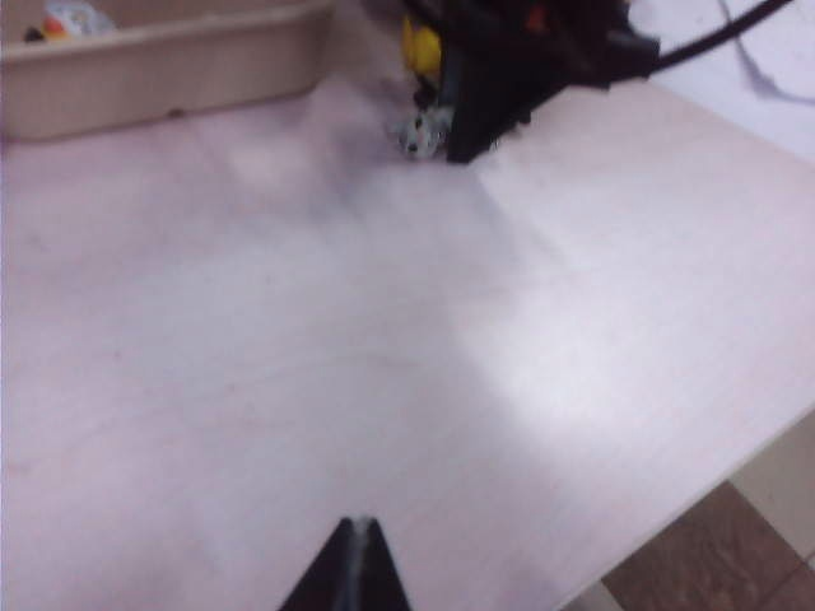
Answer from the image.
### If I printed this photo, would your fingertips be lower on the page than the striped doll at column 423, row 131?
Yes.

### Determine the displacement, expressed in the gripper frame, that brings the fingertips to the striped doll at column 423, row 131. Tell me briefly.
Approximately 0.4 inches right, 1.0 inches up and 7.4 inches forward.

